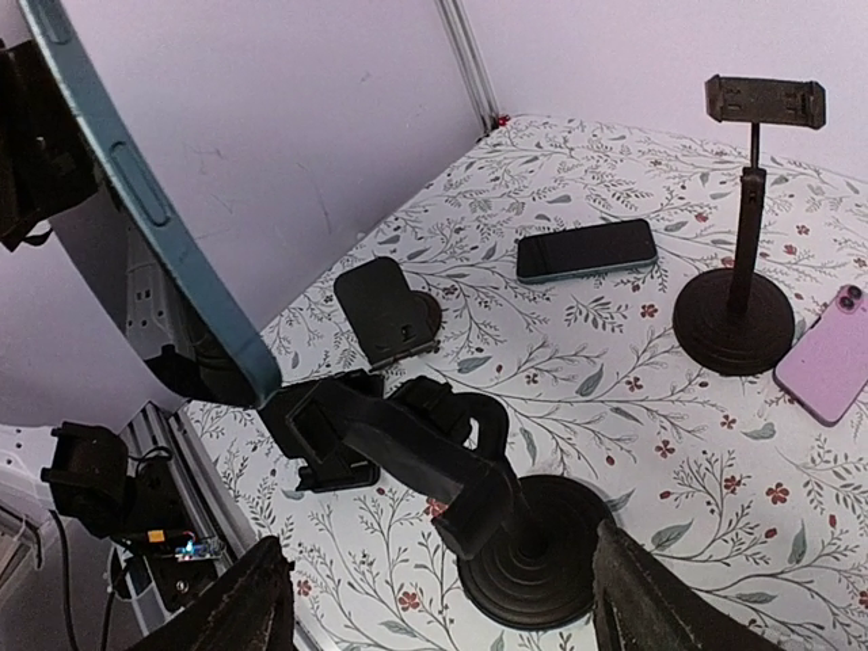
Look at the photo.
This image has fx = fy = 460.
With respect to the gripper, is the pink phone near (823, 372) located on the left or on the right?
Right, I think.
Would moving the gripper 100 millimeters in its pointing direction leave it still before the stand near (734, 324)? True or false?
true
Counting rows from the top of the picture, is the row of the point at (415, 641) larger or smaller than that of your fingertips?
The row number is larger for the point at (415, 641).
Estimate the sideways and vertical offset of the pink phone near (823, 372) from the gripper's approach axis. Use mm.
Go 305 millimeters right and 64 millimeters down.
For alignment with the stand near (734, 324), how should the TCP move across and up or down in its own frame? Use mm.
It's 245 millimeters right and 53 millimeters down in the gripper's frame.
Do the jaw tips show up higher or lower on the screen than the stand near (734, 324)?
The jaw tips are lower in the image.
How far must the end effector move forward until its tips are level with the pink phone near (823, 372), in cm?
It's 16.7 centimeters.
